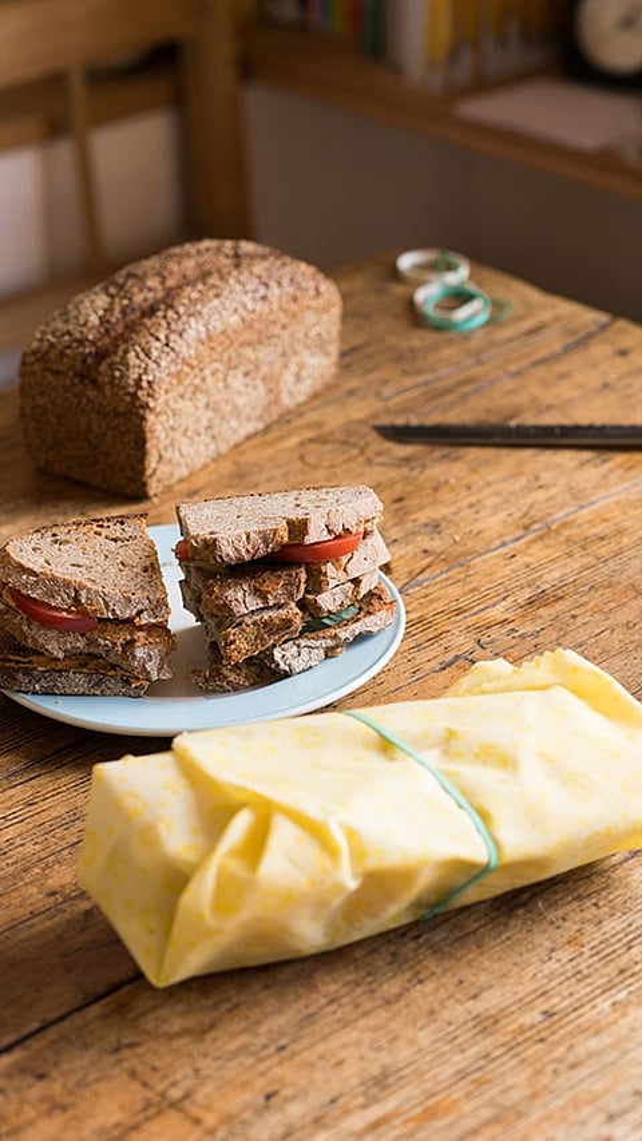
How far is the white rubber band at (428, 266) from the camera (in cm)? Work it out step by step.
Endpoints: (394, 267), (470, 264)
True size ≈ 10.7 cm
Size in the image = sqrt((470 - 394)^2 + (267 - 264)^2) = 76 px
Focal length ≈ 1440 px
Distance = focal length * true size / size in the image = 1440 * 10.7 / 76 = 202.7 cm
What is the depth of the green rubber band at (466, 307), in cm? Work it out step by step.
Endpoints: (413, 307), (509, 307)
True size ≈ 12.9 cm
Size in the image = 509 - 413 = 96 px
Distance = focal length * true size / size in the image = 1440 * 12.9 / 96 = 193.5 cm
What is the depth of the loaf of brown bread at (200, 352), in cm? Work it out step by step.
Endpoints: (30, 456), (320, 271)
True size ≈ 37.9 cm
Size in the image = sqrt((320 - 30)^2 + (456 - 271)^2) = 344 px
Distance = focal length * true size / size in the image = 1440 * 37.9 / 344 = 158.7 cm
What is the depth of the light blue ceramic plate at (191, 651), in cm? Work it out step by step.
Endpoints: (6, 693), (403, 606)
True size ≈ 32.3 cm
Size in the image = sqrt((403 - 6)^2 + (693 - 606)^2) = 406 px
Distance = focal length * true size / size in the image = 1440 * 32.3 / 406 = 114.6 cm
